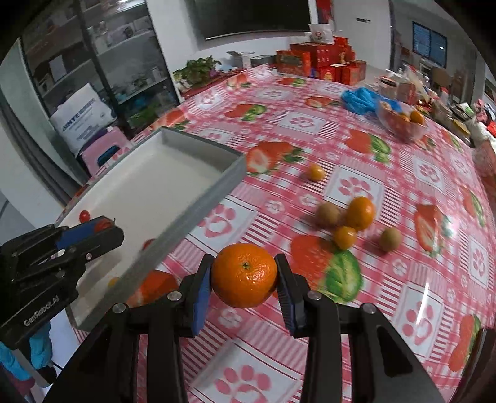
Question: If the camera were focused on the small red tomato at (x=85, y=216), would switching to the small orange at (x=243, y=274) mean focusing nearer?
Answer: Yes.

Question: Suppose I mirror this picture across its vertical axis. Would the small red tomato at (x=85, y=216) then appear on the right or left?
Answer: Right.

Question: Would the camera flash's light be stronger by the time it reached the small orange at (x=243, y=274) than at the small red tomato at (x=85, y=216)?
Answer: Yes.

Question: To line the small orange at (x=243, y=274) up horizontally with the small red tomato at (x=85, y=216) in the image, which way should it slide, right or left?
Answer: Left.

